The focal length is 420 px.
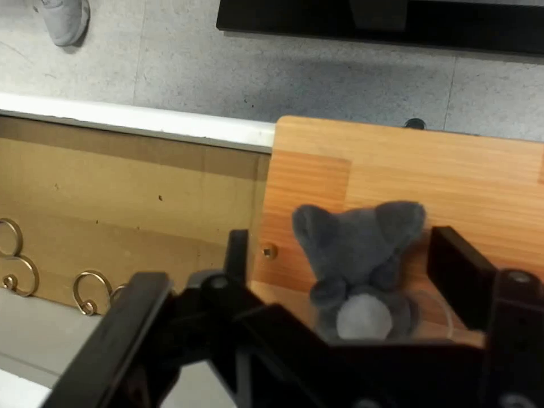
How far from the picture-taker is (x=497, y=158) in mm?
166

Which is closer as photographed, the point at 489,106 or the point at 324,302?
the point at 324,302

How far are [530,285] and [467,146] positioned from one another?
7.1 centimetres

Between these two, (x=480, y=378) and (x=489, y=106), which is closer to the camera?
(x=480, y=378)

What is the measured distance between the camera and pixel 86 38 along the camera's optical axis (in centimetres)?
91.9

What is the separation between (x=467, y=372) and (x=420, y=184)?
100 mm

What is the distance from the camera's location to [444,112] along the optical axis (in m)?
0.736

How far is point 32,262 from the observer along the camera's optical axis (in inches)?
14.09

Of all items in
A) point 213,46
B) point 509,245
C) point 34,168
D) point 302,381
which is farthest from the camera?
point 213,46

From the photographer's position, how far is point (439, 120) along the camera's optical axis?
2.429ft

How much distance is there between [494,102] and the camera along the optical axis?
71.3cm

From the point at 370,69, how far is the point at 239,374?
743mm

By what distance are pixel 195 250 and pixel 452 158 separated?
0.199 meters

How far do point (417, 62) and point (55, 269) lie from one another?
0.661 meters

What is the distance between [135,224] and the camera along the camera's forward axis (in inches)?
12.73

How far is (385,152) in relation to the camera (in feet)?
0.589

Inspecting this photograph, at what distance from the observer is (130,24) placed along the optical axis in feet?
2.908

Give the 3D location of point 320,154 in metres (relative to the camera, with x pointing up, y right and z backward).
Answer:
(0.022, 0.022, -0.188)

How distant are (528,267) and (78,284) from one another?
1.055 feet

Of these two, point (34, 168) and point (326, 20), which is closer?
point (34, 168)

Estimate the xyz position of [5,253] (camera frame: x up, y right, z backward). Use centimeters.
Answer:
(-4.3, -23.3, -36.6)

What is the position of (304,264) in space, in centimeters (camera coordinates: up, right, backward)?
(-2.8, 1.5, -19.0)

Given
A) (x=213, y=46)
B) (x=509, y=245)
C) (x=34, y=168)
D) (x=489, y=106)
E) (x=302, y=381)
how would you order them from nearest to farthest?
(x=302, y=381)
(x=509, y=245)
(x=34, y=168)
(x=489, y=106)
(x=213, y=46)
